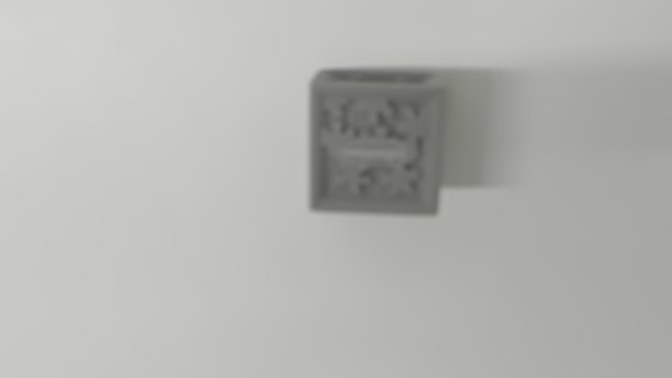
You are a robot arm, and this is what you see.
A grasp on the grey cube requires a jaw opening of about 5.3 cm.
